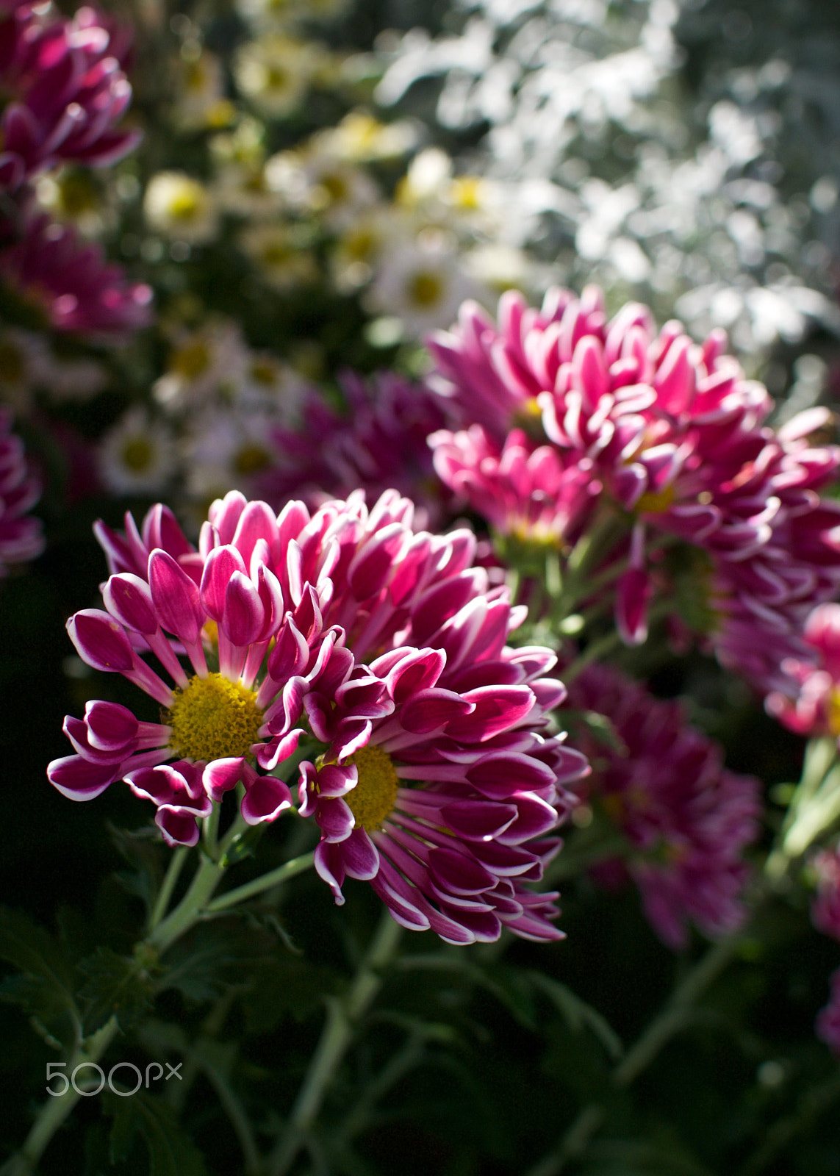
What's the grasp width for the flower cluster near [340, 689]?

roughly 7.3 cm

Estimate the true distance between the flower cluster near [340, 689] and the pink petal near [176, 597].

roughly 2.9 cm

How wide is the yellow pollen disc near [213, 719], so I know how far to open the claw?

roughly 1.3 cm

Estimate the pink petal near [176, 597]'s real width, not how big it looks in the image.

roughly 0.6 cm

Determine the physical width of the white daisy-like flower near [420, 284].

roughly 3.1 cm

